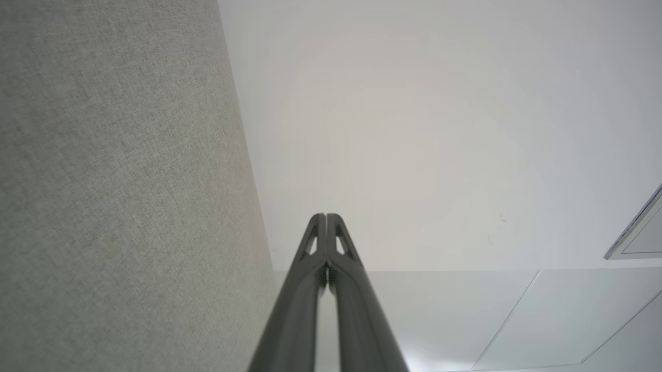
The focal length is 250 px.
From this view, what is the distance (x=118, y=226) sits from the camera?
15.8cm

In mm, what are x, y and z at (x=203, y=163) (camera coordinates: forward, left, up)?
(260, 132, 15)

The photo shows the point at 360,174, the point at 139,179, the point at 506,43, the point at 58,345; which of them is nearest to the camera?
the point at 58,345

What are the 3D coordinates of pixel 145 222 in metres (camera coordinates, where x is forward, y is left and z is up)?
(0.179, 0.134, -0.032)

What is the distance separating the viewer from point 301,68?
0.52 metres

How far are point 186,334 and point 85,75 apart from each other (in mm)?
221

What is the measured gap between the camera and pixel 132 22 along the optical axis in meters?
0.17

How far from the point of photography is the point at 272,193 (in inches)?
27.30

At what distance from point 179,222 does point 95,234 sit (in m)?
0.07

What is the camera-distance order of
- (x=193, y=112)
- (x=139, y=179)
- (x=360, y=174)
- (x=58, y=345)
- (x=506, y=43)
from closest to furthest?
(x=58, y=345) → (x=139, y=179) → (x=193, y=112) → (x=506, y=43) → (x=360, y=174)

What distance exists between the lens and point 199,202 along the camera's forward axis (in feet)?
0.82

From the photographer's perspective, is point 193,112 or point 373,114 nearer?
point 193,112

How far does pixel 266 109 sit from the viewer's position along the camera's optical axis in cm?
56.6

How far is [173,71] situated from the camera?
21.7 centimetres

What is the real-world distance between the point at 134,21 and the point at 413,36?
446 millimetres

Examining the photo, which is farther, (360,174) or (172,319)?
(360,174)

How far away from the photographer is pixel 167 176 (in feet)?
0.67

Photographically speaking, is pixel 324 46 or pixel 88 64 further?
pixel 324 46

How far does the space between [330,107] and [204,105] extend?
12.91 inches

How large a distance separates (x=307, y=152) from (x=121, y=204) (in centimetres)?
47.4

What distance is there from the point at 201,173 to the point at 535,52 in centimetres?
59.9

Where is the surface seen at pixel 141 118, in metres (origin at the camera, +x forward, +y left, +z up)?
(0.181, 0.138, 0.044)

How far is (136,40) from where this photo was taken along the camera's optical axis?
0.18 m
